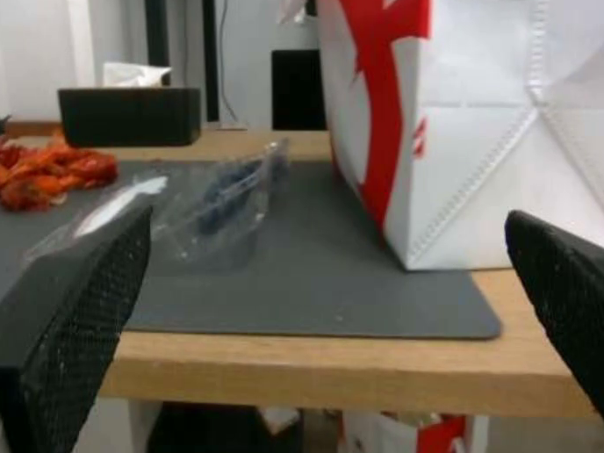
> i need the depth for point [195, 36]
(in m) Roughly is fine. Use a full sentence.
From the viewpoint of this photo, point [195, 36] is 1.36 m away.
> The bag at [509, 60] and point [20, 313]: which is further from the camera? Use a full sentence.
Comparing how far the bag at [509, 60] and point [20, 313] are from the camera, the farther is the bag at [509, 60].
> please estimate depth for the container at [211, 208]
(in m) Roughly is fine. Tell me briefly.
The depth of the container at [211, 208] is 0.40 m.
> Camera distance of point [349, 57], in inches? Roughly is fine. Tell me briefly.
Point [349, 57] lies at roughly 15 in from the camera.
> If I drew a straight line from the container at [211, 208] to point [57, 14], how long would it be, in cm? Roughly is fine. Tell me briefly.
Straight-line distance, the container at [211, 208] to point [57, 14]: 63 cm.
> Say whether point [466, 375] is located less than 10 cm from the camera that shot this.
nope
